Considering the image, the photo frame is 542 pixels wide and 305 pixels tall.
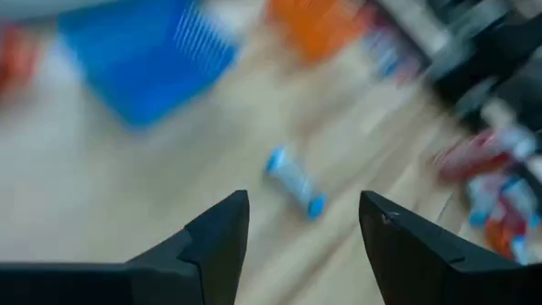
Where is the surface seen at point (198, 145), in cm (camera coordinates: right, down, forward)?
(-8.5, -0.9, 35.2)

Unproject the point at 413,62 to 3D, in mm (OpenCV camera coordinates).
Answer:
(298, -188, 609)

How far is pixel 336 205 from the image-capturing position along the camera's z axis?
39.6 centimetres

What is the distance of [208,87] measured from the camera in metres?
0.379

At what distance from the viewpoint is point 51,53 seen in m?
0.325

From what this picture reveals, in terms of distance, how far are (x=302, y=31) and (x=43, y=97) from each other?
35.9 centimetres

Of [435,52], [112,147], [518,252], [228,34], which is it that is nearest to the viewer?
[112,147]

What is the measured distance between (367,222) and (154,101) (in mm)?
317

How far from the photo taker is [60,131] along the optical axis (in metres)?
0.298

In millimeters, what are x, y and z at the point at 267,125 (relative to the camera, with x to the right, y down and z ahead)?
(-4, -36, 404)

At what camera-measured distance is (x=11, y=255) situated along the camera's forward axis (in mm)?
246

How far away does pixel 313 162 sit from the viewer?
410 mm

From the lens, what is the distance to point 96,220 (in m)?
0.280

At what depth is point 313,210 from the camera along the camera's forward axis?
0.366 meters

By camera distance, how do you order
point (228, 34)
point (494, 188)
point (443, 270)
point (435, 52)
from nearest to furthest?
point (443, 270), point (228, 34), point (494, 188), point (435, 52)

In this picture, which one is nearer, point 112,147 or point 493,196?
point 112,147

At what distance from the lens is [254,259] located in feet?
1.063

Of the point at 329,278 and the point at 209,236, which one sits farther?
the point at 329,278

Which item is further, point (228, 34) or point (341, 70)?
point (341, 70)

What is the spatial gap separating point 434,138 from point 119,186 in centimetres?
52.5

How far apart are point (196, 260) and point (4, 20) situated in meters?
0.389

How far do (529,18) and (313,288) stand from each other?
1.841 ft

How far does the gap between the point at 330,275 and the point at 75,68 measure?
0.373 metres
